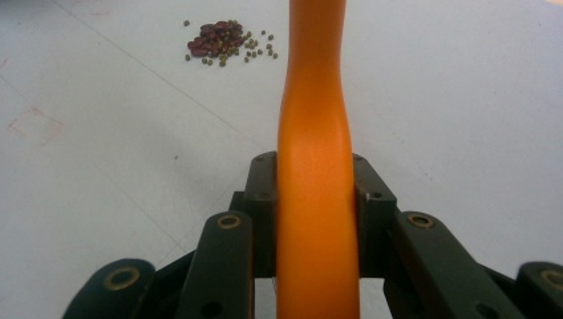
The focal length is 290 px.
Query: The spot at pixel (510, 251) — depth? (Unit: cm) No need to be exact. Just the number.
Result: 19
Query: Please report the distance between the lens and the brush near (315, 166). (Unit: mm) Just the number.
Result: 85
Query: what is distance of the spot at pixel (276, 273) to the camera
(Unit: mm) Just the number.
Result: 78
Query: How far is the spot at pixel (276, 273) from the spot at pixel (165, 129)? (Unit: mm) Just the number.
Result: 195
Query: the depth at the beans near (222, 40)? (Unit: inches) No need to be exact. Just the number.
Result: 11
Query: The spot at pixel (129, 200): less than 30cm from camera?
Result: Yes.
